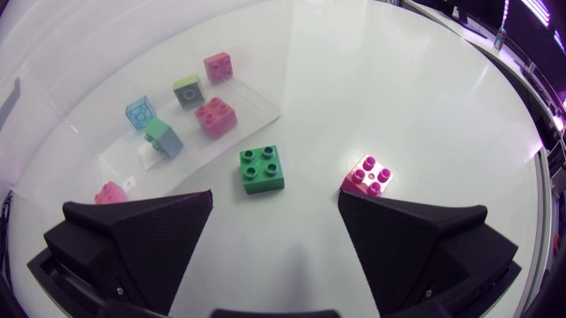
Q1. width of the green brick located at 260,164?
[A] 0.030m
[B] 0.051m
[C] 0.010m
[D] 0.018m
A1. A

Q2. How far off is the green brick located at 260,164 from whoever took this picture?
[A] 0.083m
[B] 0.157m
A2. B

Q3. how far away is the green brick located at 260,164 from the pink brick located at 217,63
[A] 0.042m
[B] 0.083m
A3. B

